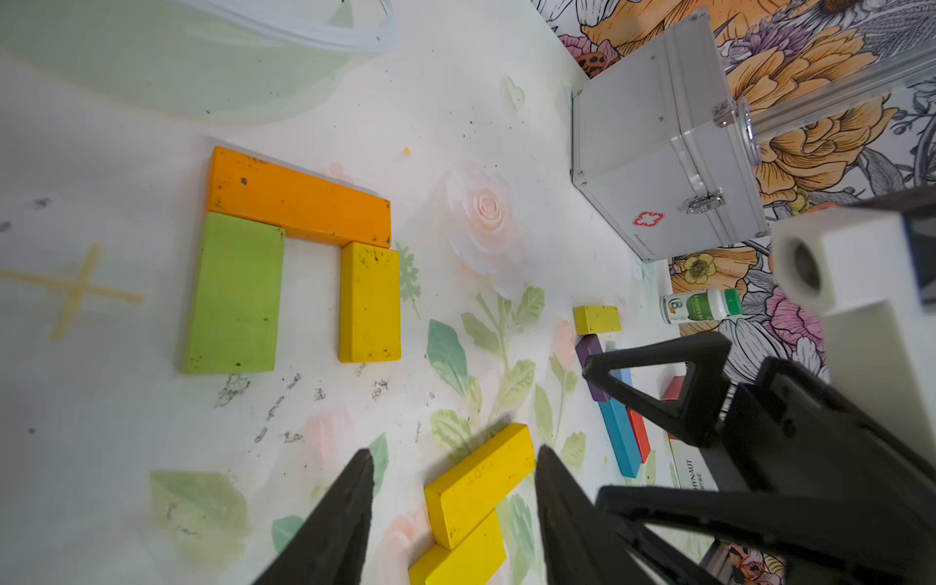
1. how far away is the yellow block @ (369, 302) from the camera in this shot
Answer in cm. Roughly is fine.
17 cm
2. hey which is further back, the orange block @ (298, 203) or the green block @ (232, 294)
the orange block
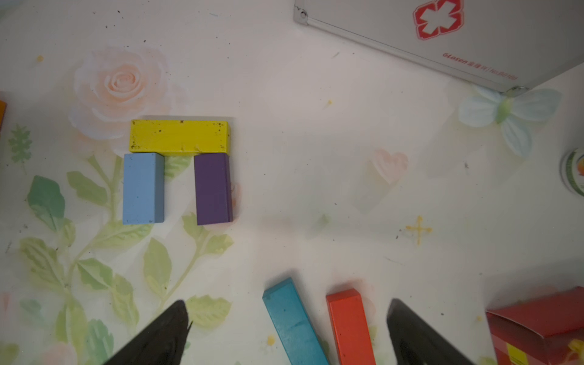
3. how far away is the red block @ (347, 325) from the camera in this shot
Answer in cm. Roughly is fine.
18 cm
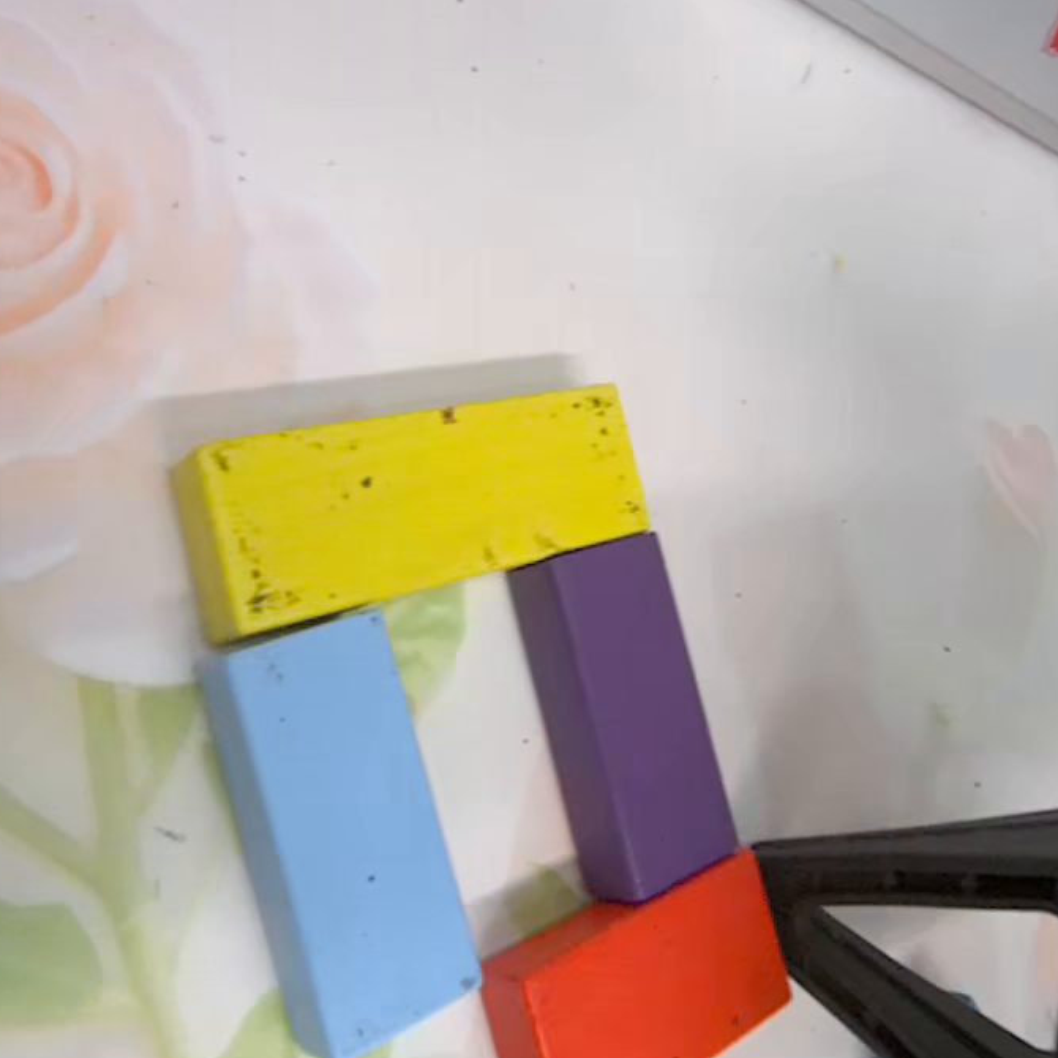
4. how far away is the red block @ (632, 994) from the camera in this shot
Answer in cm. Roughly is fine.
19 cm
